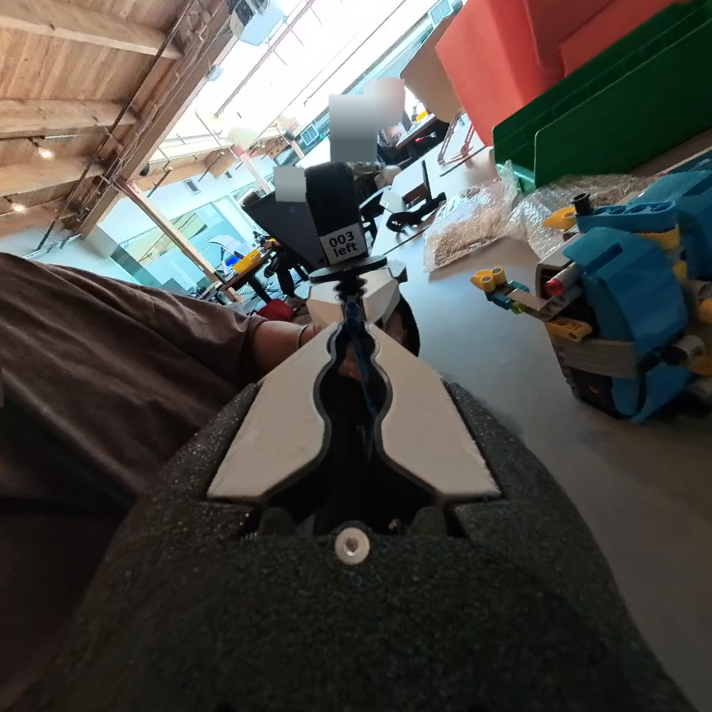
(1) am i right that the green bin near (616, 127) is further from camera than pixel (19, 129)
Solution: nope
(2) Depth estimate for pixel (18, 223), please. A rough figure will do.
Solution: roughly 465 centimetres
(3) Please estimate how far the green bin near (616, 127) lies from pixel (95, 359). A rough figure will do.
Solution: roughly 63 centimetres
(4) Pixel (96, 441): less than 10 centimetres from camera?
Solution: nope
